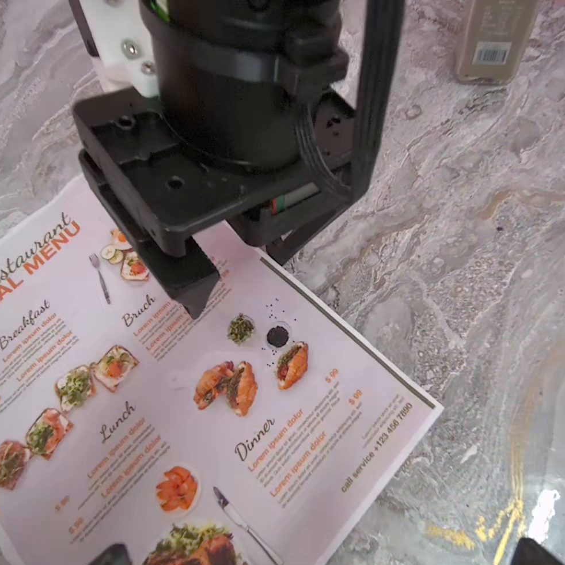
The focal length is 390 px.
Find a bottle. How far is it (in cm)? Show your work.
Position in the image: (488, 35)
Edges: (462, 30), (526, 48)
Size in the image = sqrt((526 - 462)^2 + (48 - 30)^2) = 66 px
True size: about 4.5 cm
Distance from the camera = focal length * true size / size in the image = 390 * 4.5 / 66 = 26.6 cm
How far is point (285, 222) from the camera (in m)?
0.158
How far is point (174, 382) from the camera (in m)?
0.230
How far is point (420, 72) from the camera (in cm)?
30.0
